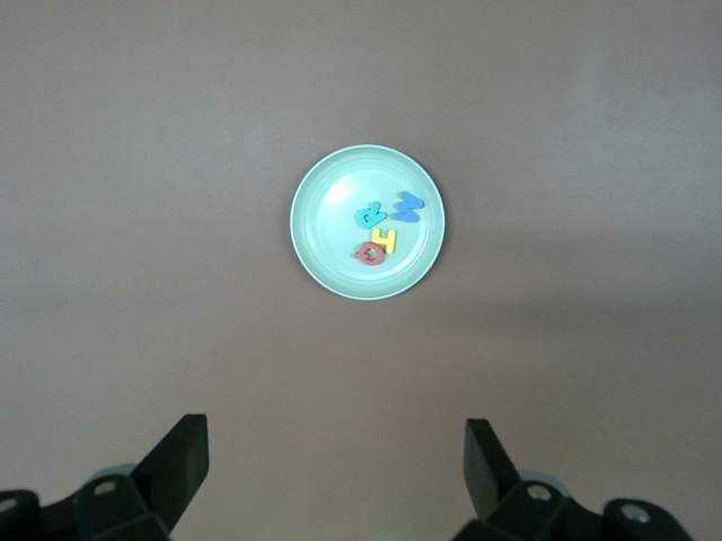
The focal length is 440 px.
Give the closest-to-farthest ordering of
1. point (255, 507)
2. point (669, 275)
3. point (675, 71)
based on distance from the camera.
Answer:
point (675, 71) < point (669, 275) < point (255, 507)

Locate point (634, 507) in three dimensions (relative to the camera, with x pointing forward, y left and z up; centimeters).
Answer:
(9.6, -6.0, -5.2)

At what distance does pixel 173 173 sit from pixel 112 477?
21.68 inches

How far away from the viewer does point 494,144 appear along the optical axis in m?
0.560

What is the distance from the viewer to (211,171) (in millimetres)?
585

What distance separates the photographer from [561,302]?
0.593 meters

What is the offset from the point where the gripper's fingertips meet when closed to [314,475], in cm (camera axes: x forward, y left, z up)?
(49.6, 6.6, -24.1)

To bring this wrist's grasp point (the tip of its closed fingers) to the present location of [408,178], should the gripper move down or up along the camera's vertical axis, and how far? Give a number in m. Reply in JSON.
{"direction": "up", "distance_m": 0.187}

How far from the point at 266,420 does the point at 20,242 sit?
0.433 m

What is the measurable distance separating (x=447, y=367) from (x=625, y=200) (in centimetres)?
32.4

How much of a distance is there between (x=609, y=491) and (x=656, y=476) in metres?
0.069

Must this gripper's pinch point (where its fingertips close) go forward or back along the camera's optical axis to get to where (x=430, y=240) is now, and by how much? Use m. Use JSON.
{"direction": "forward", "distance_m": 0.406}

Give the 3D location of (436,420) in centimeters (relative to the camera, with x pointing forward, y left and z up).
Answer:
(63.3, -10.4, -21.2)

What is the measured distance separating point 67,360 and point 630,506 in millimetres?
748

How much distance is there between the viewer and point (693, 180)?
55.6 cm

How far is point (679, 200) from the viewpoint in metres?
0.561

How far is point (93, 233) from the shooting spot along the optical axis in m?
0.609

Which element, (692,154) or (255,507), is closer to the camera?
(692,154)

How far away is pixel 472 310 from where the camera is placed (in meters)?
0.601

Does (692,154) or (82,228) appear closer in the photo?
(692,154)

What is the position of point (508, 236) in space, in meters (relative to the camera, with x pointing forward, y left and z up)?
(0.580, -0.191, 0.052)

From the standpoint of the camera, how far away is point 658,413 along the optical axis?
2.023 feet

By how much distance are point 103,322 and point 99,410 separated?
0.141 meters

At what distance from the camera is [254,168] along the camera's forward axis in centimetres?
58.1

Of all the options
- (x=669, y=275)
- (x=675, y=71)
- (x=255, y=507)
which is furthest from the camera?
(x=255, y=507)

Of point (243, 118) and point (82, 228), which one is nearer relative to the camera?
point (243, 118)

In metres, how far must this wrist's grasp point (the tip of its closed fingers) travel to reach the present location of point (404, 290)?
0.441
